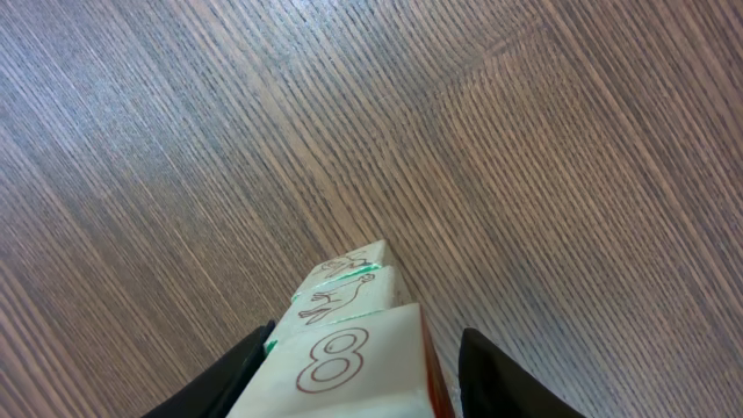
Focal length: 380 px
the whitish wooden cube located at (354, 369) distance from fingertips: 41 millimetres
